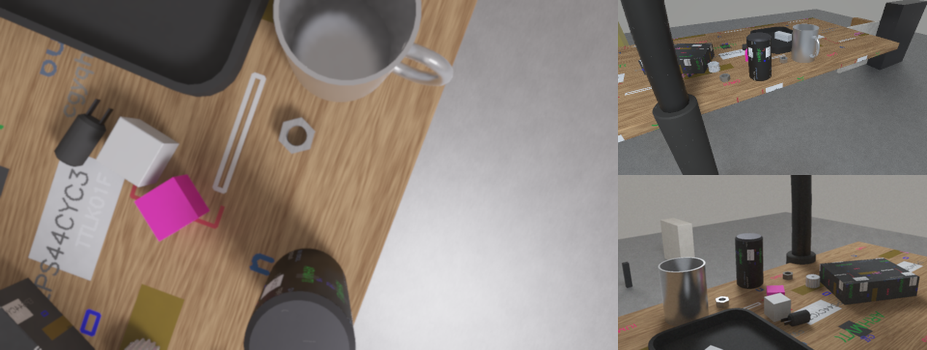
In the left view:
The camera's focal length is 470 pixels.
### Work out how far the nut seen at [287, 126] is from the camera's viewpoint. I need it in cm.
It's roughly 37.1 centimetres from the lens.

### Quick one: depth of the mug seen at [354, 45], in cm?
Depth: 37.5 centimetres.

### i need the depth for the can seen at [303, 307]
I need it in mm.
I'd say 269 millimetres.

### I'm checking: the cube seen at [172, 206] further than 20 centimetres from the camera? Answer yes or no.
Yes.

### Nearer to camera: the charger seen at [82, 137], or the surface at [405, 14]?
The surface at [405, 14], by the look of it.

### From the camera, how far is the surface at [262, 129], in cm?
That's 38.6 centimetres.

